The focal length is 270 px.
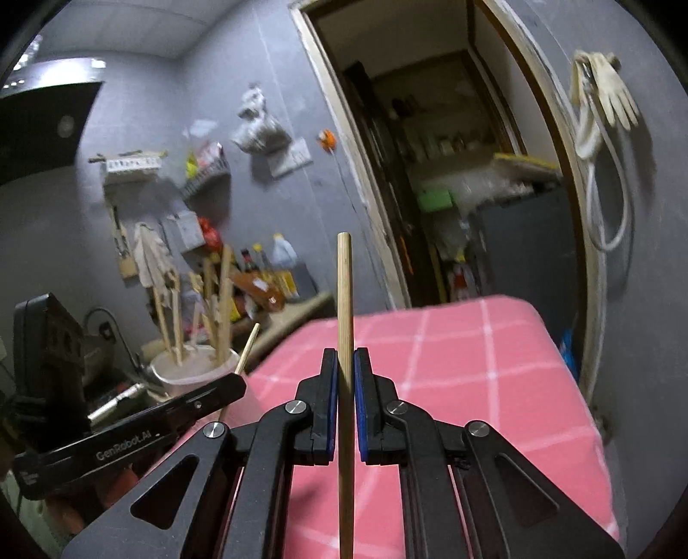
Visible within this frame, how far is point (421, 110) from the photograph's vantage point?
5.468 ft

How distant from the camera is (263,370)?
43.5 cm

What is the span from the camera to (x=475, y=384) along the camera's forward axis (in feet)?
0.839

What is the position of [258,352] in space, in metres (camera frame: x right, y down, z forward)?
(-0.201, 0.159, 0.607)

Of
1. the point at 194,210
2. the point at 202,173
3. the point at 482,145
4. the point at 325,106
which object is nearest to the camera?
the point at 325,106

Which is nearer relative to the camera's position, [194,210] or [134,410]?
[134,410]

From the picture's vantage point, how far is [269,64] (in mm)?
744

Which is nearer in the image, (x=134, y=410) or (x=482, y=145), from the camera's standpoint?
(x=134, y=410)

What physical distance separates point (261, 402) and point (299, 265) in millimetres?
593

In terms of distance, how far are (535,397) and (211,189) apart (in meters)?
1.284

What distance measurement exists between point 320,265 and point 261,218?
31.1 cm

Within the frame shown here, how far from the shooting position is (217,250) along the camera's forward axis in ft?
3.531

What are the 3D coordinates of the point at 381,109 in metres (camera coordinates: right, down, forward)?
(0.254, -1.136, 1.410)

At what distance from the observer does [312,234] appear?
91.7 centimetres

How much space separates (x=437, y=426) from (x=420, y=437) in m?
0.011

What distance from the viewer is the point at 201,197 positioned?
1.079 meters

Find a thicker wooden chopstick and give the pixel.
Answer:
(345,293)

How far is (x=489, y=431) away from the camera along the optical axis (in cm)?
6.2
